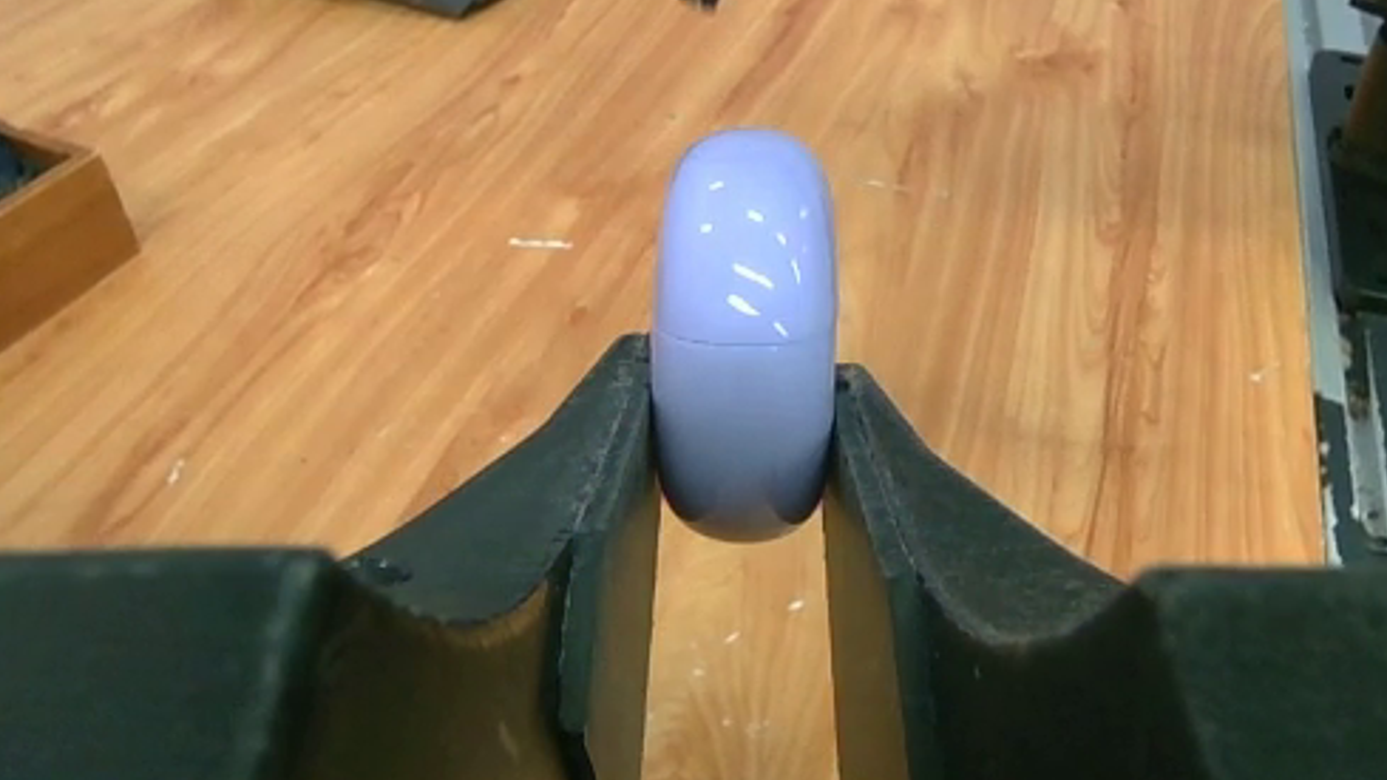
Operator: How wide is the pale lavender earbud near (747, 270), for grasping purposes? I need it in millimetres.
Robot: 19 mm
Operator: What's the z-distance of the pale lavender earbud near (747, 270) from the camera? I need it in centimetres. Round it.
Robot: 12 cm
